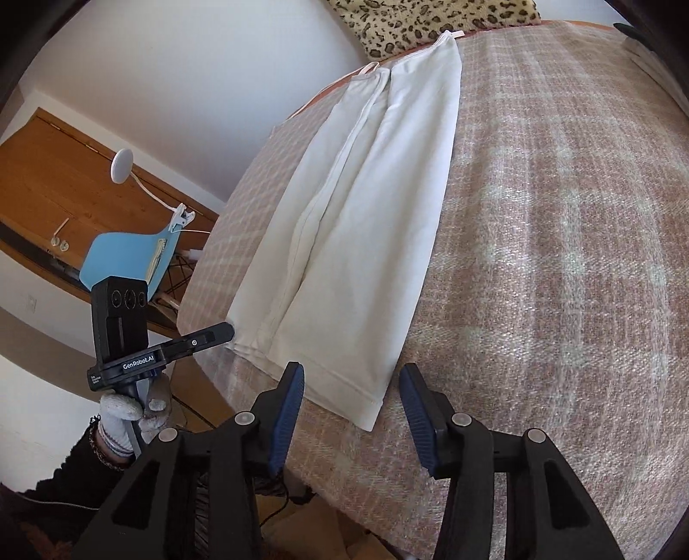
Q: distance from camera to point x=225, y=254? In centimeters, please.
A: Roughly 38.6 cm.
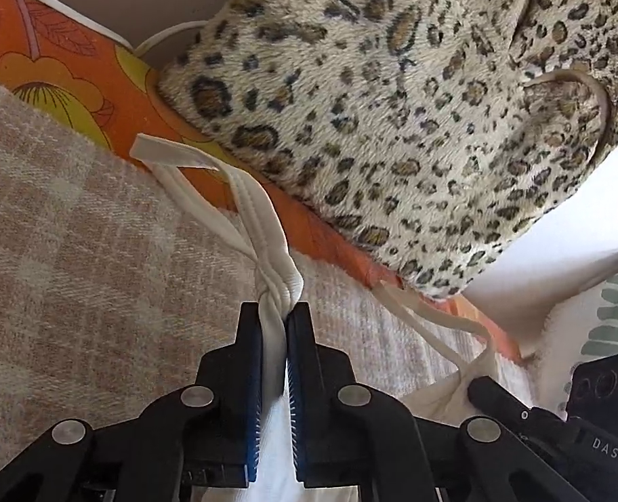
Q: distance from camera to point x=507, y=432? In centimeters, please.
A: Roughly 7.0 cm.
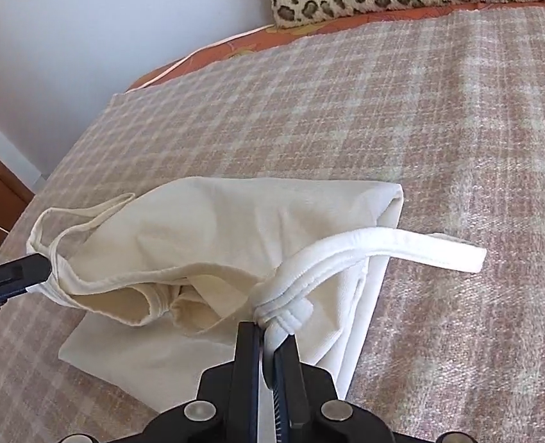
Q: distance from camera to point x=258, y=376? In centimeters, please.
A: Roughly 9.3 cm.
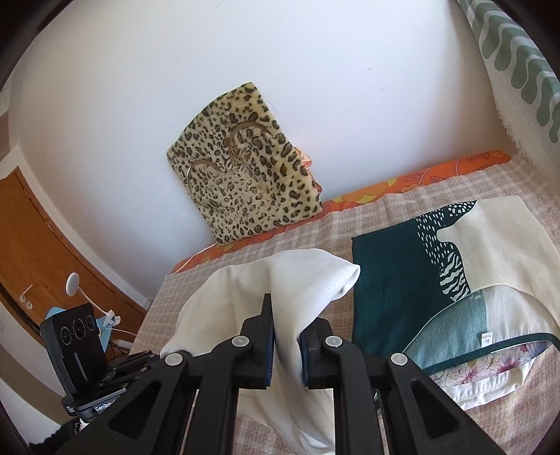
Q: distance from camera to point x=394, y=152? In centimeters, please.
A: Roughly 43.4 cm.
